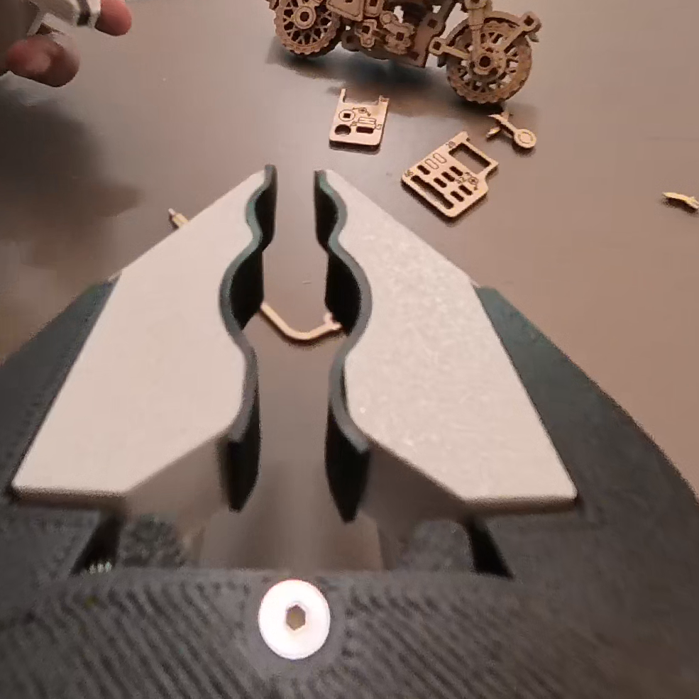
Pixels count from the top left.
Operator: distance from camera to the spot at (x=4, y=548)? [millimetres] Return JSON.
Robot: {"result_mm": 61}
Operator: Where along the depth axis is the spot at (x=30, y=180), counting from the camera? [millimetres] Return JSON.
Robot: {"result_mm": 224}
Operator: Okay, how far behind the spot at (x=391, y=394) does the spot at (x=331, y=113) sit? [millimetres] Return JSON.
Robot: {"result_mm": 160}
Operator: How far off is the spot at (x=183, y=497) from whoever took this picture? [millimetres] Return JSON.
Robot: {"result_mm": 71}
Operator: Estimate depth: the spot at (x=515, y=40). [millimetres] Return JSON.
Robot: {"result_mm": 219}
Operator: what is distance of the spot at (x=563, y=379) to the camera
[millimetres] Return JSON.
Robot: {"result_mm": 84}
